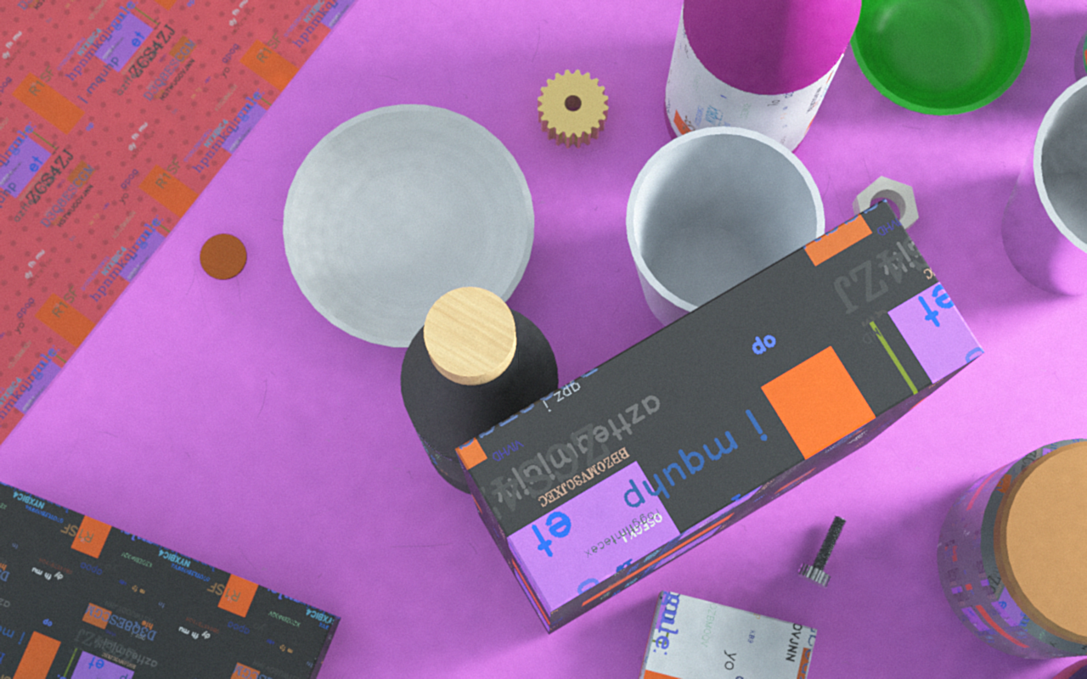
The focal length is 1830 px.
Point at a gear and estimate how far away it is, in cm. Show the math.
Pixel: (575, 97)
Edge pixels: (537, 109), (607, 109)
Size in pixels = 607 − 537 = 70 px
Actual size ≈ 3.2 cm
Depth = focal length × actual size / size in pixels = 1830 × 3.2 / 70 = 83.7 cm
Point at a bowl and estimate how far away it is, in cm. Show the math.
Pixel: (405, 219)
Edge pixels: (292, 273), (519, 167)
Size in pixels = √((519 − 292)² + (273 − 167)²) = 251 px
Actual size ≈ 11.2 cm
Depth = focal length × actual size / size in pixels = 1830 × 11.2 / 251 = 81.7 cm
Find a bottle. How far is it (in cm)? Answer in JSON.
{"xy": [471, 373], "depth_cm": 59.9}
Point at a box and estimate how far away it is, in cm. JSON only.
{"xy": [715, 415], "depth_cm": 60.1}
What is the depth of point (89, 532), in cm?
79.6
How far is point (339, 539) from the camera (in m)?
0.82
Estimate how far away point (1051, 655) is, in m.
0.76
